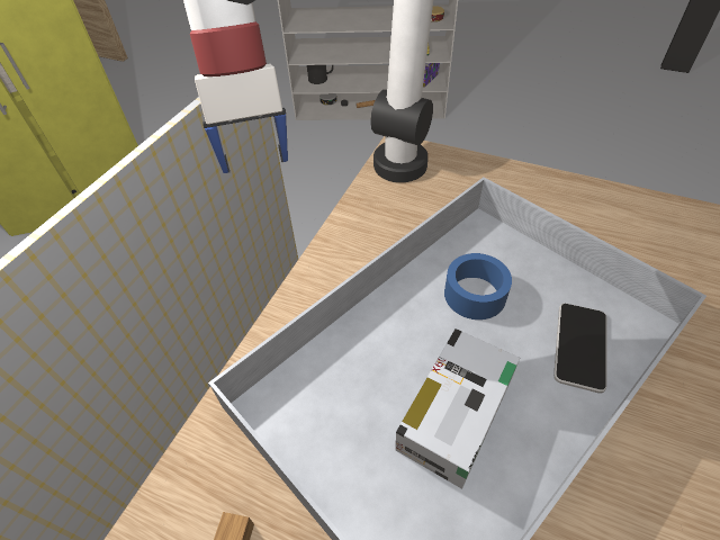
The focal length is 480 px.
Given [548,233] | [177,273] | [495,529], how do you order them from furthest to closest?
[177,273]
[548,233]
[495,529]

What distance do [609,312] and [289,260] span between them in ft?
3.50

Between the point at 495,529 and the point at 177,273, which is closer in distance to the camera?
the point at 495,529

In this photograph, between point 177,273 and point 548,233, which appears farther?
point 177,273

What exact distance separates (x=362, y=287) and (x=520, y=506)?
381mm

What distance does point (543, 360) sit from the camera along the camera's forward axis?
729 millimetres

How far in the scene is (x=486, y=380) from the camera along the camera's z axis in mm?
640

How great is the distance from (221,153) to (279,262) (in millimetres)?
1013

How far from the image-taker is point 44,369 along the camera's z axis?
0.84 meters

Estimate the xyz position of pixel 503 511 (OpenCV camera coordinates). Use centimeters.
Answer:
(17.6, 29.6, 59.5)

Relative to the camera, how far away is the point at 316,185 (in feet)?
6.70

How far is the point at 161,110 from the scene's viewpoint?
247.3cm

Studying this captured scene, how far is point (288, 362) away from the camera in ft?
2.44

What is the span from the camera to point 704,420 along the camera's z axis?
0.66m

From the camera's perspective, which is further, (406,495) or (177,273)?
(177,273)

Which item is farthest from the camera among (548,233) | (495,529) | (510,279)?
(548,233)

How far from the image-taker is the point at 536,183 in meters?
1.00

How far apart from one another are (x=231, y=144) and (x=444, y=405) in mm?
822

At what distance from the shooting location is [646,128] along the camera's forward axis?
2.23 metres

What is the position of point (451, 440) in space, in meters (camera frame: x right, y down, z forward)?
(0.112, 0.207, 0.590)

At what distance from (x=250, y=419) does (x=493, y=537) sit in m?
0.35

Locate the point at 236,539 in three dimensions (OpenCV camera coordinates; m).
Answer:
(-0.142, 0.310, 0.558)

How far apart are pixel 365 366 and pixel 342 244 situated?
262mm
